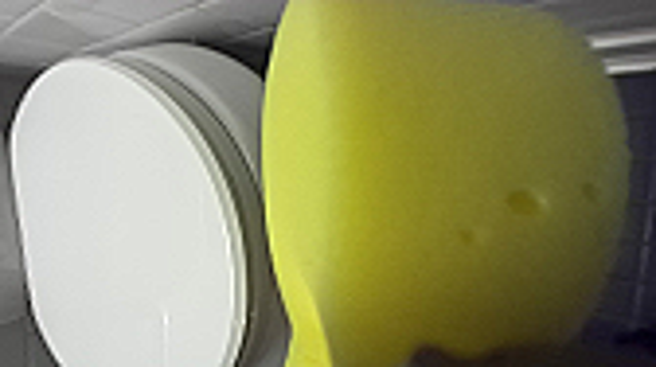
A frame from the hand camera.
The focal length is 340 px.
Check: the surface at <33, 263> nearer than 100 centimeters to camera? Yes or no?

Yes.

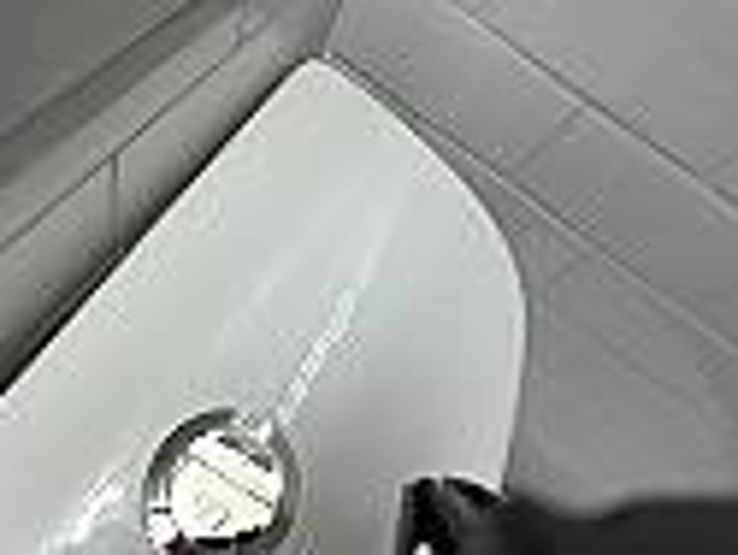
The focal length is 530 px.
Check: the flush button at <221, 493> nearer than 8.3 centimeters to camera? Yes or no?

No.

